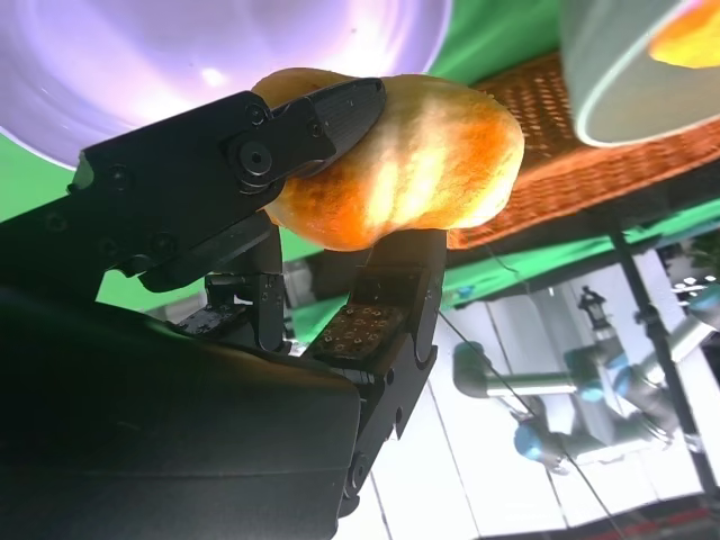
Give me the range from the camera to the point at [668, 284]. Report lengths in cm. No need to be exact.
169 centimetres
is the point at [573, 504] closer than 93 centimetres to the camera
No
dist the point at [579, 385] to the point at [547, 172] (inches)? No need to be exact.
50 inches
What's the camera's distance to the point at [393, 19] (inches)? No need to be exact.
8 inches
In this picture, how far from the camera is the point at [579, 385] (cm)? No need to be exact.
133 centimetres
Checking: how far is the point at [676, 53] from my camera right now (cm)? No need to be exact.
22 centimetres
